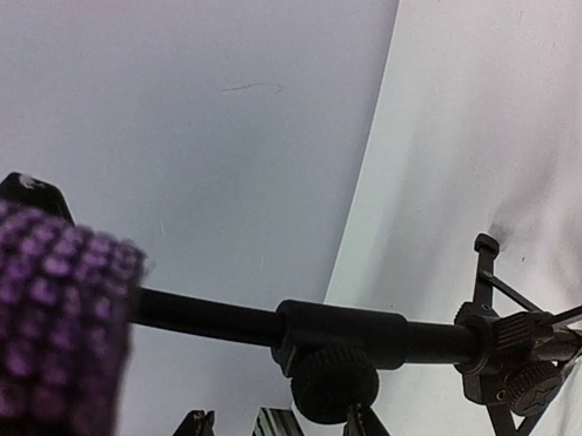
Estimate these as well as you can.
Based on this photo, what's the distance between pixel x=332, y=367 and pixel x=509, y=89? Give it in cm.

approx. 24.7 centimetres

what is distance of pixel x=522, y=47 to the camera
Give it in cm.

approx. 24.1 centimetres

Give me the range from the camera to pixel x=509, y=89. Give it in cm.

approx. 25.1 centimetres

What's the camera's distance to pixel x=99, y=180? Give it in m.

approx. 0.400 metres

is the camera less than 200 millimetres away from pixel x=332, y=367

yes

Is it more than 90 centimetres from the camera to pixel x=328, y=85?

no

